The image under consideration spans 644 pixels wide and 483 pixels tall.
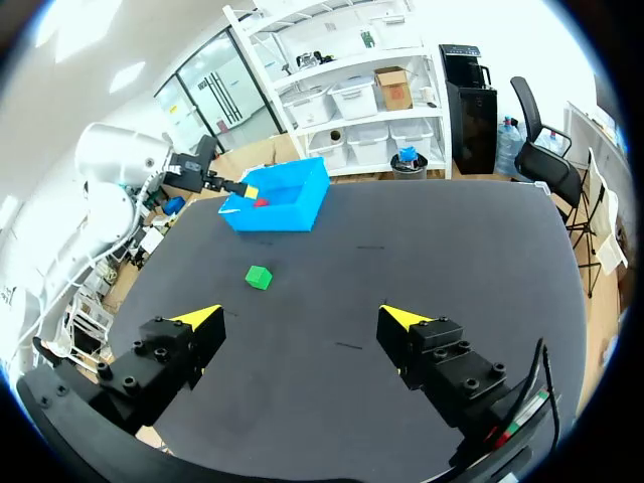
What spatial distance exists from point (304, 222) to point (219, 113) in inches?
163.85

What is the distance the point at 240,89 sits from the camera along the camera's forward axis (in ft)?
9.59

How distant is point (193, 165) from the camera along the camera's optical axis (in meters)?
0.33

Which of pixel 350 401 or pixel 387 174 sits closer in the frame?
pixel 350 401

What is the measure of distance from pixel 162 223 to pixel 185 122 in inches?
108.31

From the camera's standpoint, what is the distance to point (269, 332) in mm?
299

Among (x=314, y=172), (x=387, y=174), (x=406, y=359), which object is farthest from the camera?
(x=387, y=174)

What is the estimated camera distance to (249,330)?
0.31 meters

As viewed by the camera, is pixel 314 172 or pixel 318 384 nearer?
pixel 318 384

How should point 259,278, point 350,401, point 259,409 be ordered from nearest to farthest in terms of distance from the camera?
1. point 350,401
2. point 259,409
3. point 259,278

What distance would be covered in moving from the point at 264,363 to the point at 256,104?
3.88 m

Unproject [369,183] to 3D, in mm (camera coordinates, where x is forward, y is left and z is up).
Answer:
(447, -131, 113)

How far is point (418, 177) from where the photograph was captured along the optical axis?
47.03 inches

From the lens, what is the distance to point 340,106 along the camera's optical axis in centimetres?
115.7

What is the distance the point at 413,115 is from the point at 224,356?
1.45 meters

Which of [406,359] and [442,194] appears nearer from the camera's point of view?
[406,359]

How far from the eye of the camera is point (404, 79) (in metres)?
0.91

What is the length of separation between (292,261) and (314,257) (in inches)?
1.68

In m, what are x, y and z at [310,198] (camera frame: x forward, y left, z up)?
(0.407, -0.001, 0.070)

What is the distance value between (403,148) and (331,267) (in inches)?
48.88

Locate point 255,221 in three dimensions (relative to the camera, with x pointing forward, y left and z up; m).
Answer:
(0.449, 0.119, 0.029)

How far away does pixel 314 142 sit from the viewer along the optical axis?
1.66 m

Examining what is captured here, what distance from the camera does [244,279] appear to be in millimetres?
394
